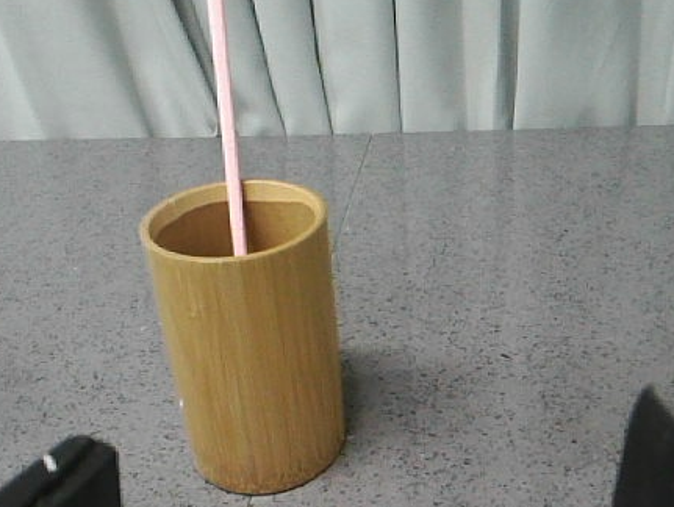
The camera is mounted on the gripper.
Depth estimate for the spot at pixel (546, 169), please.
Somewhere near 66.5 centimetres.
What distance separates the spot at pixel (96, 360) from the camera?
It's about 47.9 centimetres away.
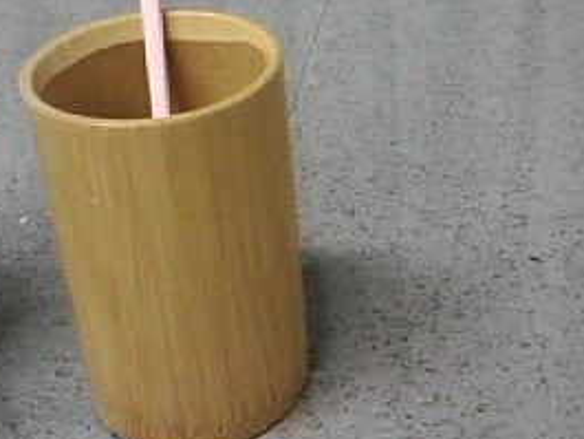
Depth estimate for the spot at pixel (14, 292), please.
Somewhere near 46.2 centimetres.
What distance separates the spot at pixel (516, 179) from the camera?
It's about 49.7 centimetres away.
